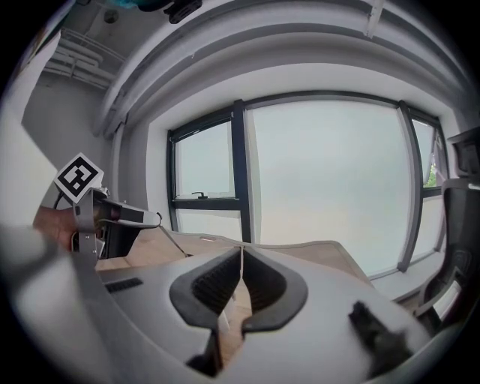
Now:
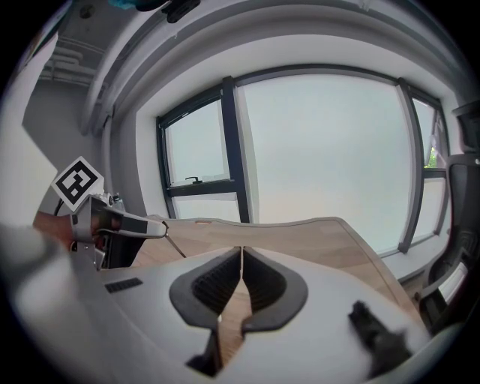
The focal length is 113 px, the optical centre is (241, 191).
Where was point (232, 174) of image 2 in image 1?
[237, 193]
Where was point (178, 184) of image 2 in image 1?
[183, 197]
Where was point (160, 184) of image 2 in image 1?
[166, 196]
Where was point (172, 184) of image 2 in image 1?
[178, 197]
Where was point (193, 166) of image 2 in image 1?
[200, 182]
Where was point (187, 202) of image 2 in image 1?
[191, 216]
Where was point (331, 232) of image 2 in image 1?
[327, 256]
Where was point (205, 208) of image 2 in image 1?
[208, 222]
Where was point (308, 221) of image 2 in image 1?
[307, 244]
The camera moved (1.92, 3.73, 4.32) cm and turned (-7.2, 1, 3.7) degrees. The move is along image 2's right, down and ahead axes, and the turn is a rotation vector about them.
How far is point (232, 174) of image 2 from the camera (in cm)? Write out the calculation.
In image 1: (237, 193)
Lens distortion: small
Corrected for the turn = (237, 193) rotated by (7.2, -1, -3.7) degrees = (235, 179)
Parallax in y = 179 - 174 = 5 px, too small to triangulate
Estimated depth ≈ 82.2 cm
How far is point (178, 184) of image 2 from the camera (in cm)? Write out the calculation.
In image 1: (183, 197)
Lens distortion: too large to triangulate
Estimated depth ≈ 114.5 cm
